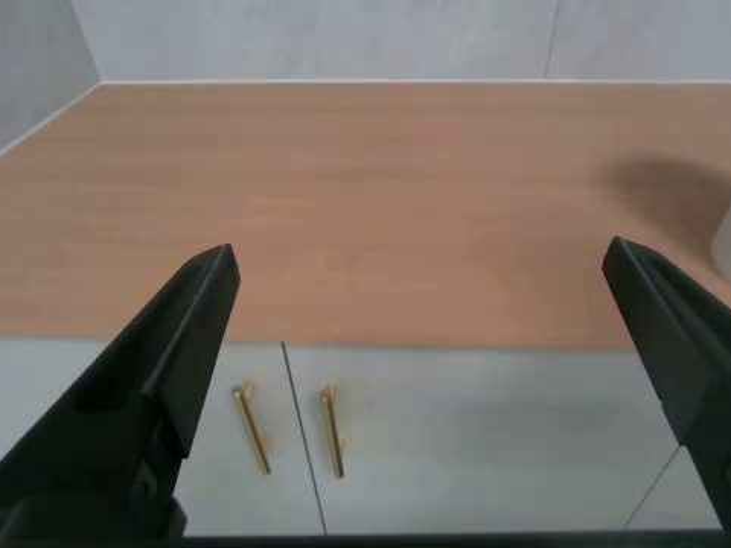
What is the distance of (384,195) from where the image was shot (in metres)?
0.56

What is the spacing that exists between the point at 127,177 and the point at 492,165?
449 mm

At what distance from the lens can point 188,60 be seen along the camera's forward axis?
2.839 ft

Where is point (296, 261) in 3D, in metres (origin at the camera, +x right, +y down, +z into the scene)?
(-0.065, -0.012, 0.469)

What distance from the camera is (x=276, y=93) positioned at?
2.704 feet

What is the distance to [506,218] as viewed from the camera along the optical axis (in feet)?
1.69

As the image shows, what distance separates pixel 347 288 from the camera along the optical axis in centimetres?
43.8

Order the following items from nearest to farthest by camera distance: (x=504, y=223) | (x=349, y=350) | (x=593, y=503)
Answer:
1. (x=349, y=350)
2. (x=504, y=223)
3. (x=593, y=503)

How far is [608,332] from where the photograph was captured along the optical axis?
1.264 ft

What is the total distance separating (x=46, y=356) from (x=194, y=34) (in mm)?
614

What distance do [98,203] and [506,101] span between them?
0.61 m

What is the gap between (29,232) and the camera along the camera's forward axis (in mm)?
520

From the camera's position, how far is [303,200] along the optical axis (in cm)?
55.4

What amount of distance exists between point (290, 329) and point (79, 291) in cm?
20.1

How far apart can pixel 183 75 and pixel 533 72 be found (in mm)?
614

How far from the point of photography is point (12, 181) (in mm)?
606

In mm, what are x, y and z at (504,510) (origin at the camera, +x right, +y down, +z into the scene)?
(188, 319, 646)

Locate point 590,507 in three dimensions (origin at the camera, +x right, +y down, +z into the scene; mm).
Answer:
(298, 310, 629)

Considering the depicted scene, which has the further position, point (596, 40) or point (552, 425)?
point (596, 40)

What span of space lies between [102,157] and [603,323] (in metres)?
0.63

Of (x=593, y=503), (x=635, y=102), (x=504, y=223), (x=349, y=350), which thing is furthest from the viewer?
(x=635, y=102)

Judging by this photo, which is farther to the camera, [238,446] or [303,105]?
[303,105]

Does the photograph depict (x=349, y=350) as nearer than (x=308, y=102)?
Yes
